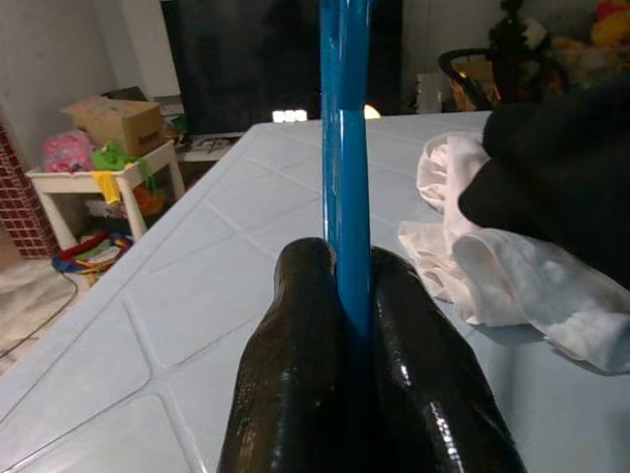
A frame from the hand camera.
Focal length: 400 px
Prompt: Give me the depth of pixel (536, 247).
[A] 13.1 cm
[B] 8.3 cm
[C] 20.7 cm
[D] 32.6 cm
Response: C

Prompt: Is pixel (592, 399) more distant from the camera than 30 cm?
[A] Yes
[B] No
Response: B

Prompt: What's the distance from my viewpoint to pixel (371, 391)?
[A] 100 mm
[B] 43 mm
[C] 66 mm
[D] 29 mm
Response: C

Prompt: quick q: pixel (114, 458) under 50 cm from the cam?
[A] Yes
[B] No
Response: A

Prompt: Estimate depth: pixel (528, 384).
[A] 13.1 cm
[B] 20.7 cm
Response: B

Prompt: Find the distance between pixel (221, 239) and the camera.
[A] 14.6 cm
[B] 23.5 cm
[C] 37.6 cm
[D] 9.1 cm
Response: C

